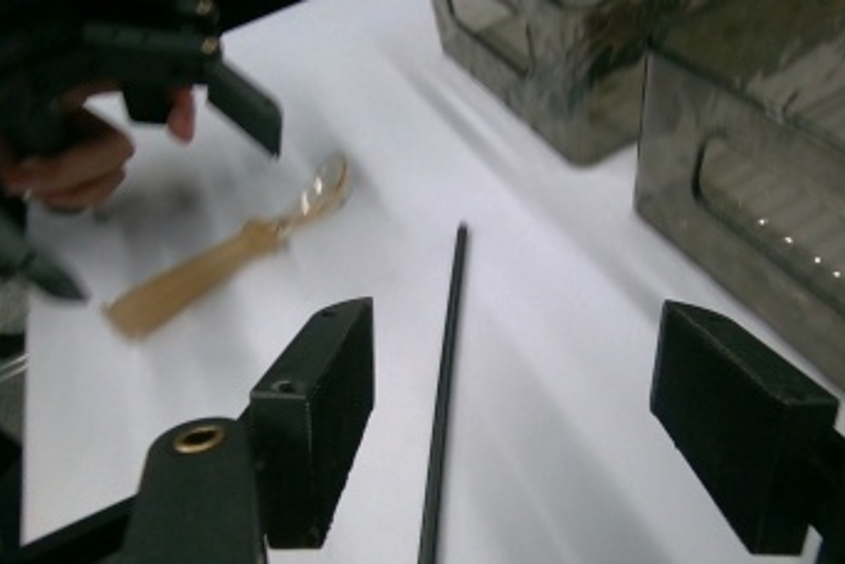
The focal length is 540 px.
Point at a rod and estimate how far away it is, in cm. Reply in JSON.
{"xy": [438, 444], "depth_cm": 18.4}
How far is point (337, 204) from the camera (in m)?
0.271
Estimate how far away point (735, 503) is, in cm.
7.9
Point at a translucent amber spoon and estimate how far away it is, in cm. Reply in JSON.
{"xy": [151, 303], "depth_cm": 23.5}
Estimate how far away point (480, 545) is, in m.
0.164
